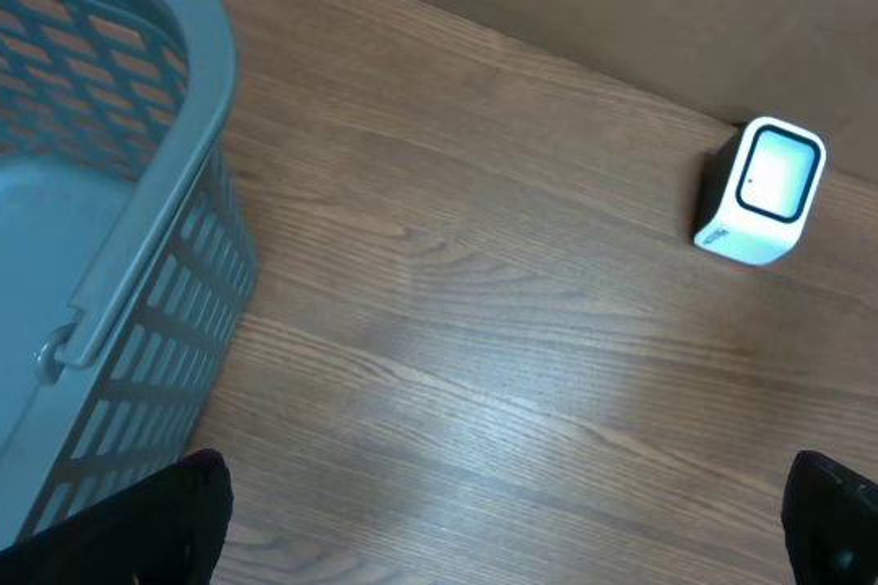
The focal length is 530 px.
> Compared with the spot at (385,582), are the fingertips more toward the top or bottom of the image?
top
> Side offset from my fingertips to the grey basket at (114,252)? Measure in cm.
left: 14.2 cm
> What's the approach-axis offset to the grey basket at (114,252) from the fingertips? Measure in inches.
about 4.3 in
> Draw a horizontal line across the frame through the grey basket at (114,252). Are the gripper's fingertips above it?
no
